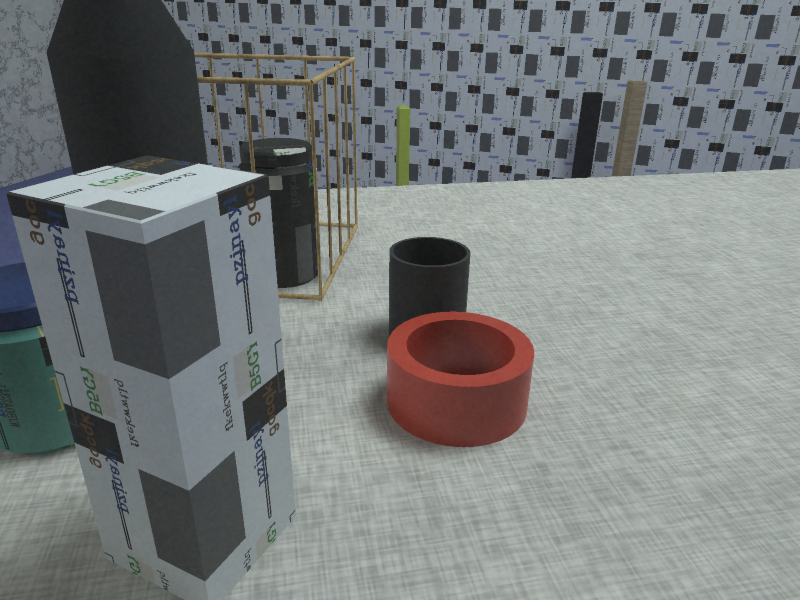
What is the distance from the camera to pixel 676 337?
0.55m

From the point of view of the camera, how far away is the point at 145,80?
37.6 cm

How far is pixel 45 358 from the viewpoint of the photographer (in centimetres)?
37.0

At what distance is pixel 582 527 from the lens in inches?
13.82

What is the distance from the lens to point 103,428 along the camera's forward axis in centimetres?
27.5

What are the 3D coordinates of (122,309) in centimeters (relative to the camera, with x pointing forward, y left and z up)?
(23.5, 10.5, -0.4)

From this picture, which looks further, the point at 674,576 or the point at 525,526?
the point at 525,526

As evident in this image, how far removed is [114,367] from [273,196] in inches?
13.77

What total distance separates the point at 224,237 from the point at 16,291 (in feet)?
0.66

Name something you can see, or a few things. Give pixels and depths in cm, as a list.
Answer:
- box (167, 361): 23.6 cm

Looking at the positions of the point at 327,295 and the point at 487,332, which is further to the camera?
the point at 327,295

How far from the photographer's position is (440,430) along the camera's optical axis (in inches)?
16.08

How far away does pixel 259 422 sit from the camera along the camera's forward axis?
0.988 ft

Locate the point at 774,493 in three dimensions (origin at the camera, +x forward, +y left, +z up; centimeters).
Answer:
(37.7, -22.7, -11.7)

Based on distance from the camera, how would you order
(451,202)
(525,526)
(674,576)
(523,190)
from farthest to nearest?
(523,190) > (451,202) > (525,526) > (674,576)

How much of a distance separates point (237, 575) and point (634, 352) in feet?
1.19

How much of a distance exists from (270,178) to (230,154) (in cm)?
375.8

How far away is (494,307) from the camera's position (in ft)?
1.96
